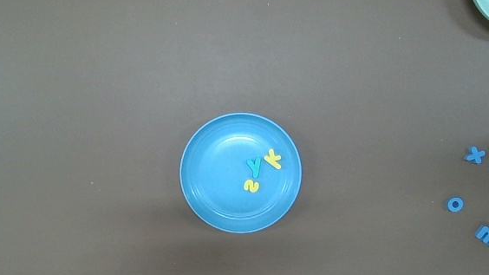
[request] width of the blue plate at <239, 192>? Roughly is fine. Reply in plain English.
[reply] I'd say 0.20 m.
[request] Camera distance of the blue plate at <239, 192>? Roughly is fine. Reply in plain English.
[reply] It's 0.57 m away.
